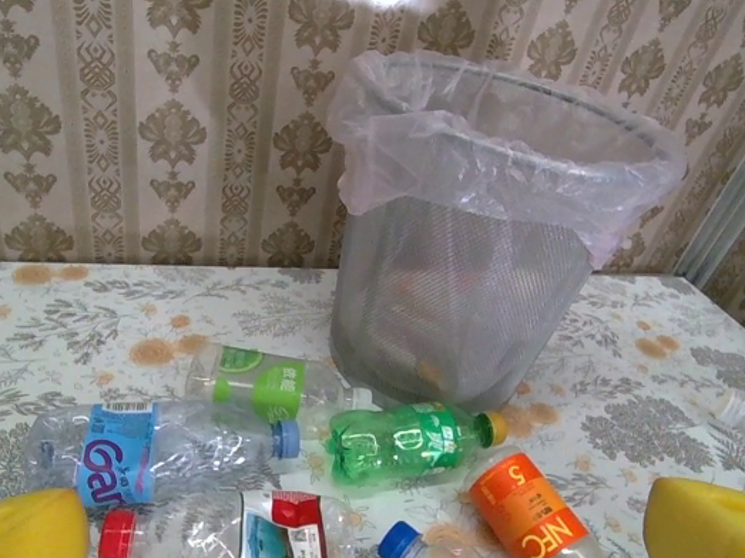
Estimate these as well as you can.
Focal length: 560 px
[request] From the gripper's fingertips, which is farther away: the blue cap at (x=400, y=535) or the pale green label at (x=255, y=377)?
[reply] pale green label
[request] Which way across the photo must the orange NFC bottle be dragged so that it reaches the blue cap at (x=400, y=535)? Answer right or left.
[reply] left
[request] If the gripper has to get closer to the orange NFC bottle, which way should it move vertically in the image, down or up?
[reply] down
